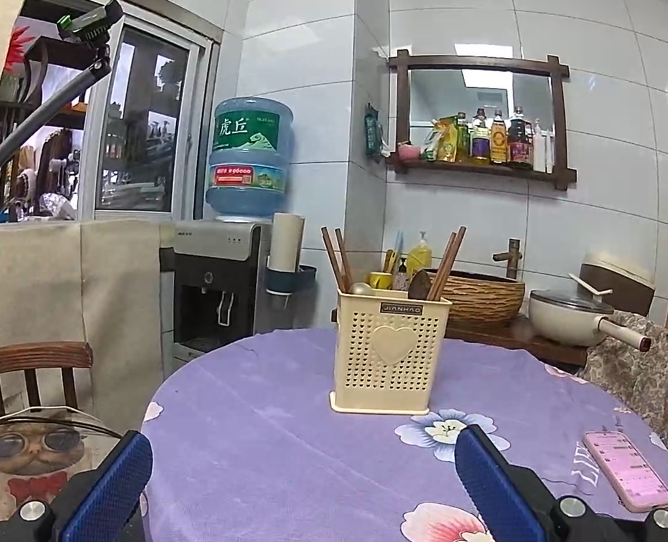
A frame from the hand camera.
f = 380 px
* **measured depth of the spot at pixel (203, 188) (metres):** 1.28
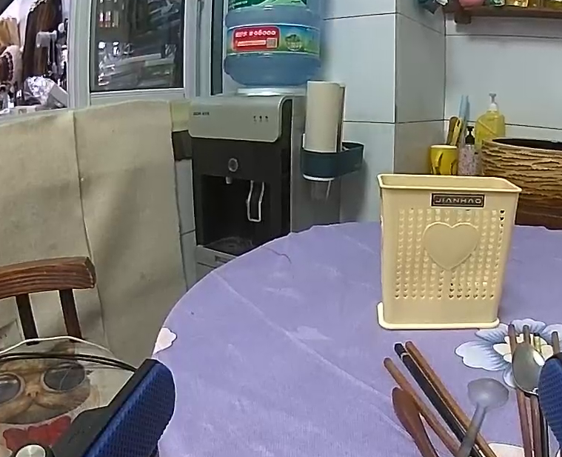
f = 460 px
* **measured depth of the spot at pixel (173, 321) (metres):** 0.50
